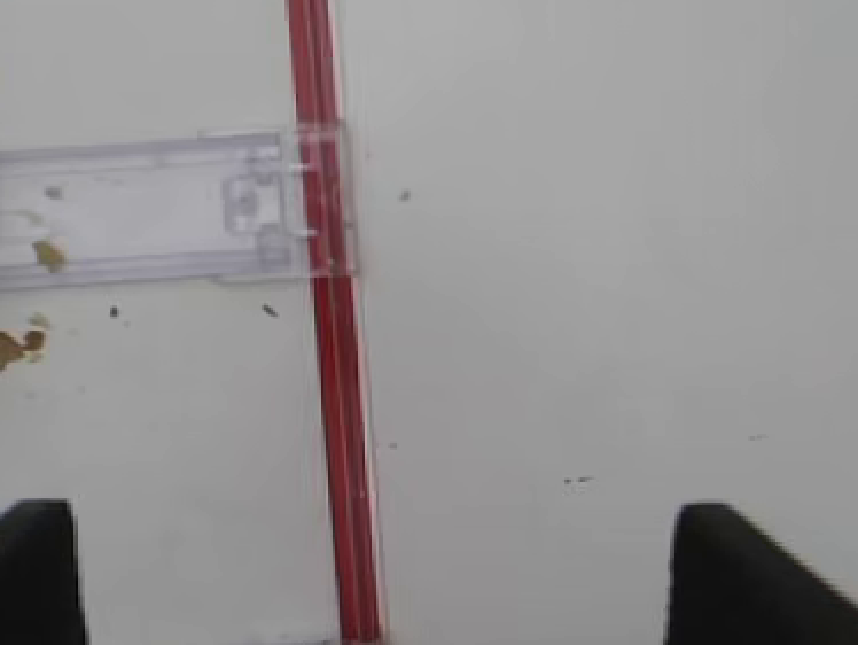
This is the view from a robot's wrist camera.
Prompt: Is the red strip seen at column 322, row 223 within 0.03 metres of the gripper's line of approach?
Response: yes

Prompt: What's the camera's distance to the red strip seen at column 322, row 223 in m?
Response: 0.28

